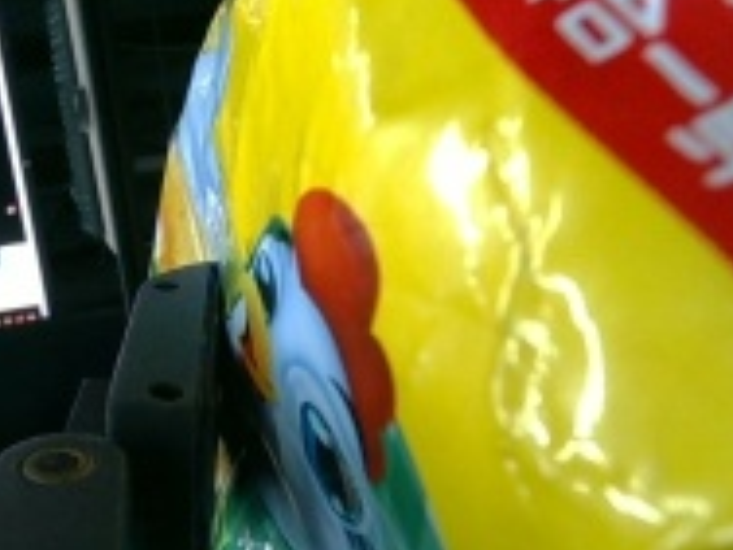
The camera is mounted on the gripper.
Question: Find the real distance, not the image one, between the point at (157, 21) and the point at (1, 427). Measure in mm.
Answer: 998 millimetres

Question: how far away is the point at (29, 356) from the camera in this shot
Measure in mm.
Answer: 1777 millimetres

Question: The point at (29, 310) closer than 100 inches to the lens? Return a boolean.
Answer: true

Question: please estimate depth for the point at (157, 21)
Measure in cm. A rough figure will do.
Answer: 191 centimetres

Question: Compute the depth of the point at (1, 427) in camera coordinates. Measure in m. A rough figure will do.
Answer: 1.87 metres

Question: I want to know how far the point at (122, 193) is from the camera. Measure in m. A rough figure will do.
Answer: 1.30 metres

